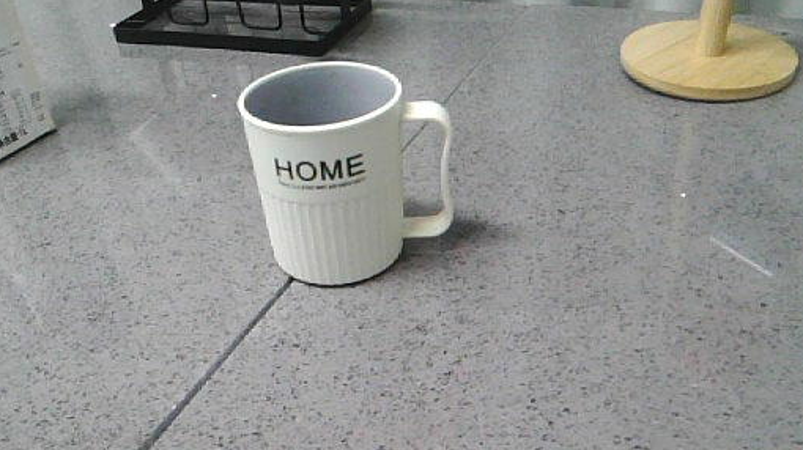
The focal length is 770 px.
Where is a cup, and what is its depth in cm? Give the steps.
Location: (321, 222)
Endpoints: (331, 61), (381, 269)
Span in the image = sqrt((381 - 331)**2 + (269 - 61)**2) = 214 px
Actual span ~ 11.4 cm
Depth = focal length * actual span / span in the image = 770 * 11.4 / 214 = 41.0 cm
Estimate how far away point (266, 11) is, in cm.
77.3
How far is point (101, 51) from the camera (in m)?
0.736
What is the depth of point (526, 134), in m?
0.544
